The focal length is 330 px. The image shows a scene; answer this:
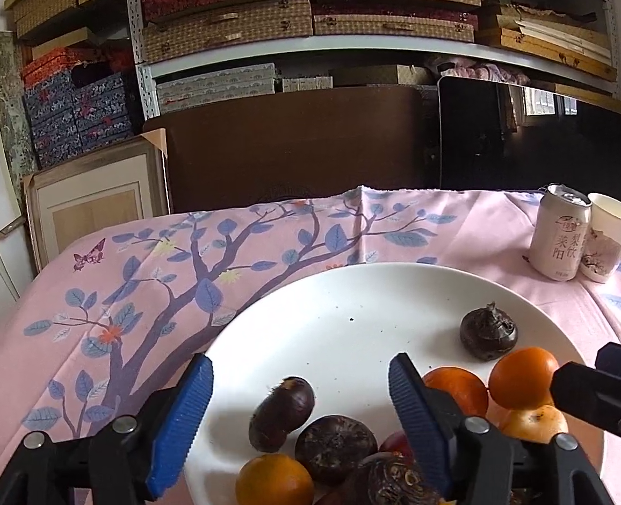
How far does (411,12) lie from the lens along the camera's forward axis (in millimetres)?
854

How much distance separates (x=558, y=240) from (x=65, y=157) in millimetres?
1493

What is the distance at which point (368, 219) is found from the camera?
415 millimetres

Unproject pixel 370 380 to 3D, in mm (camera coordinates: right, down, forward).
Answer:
(41, 85, 208)

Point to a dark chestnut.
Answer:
[281, 413]

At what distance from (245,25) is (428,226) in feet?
2.780

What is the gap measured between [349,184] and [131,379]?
0.916 metres

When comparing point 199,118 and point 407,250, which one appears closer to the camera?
point 407,250

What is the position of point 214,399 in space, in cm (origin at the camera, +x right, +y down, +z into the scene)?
(-5.7, 8.7, 17.6)

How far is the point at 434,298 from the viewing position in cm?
25.8

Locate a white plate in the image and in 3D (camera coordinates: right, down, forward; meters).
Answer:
[332,321], at (0.017, 0.055, 0.257)

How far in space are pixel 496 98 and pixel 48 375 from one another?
46.76 inches

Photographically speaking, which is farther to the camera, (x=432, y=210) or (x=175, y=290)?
(x=432, y=210)

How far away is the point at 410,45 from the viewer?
876mm

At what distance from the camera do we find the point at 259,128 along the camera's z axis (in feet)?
3.187

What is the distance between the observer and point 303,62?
41.15 inches

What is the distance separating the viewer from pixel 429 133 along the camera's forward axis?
96.4 centimetres

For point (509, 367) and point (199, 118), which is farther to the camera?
point (199, 118)

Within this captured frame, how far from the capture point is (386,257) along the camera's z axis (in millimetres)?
342
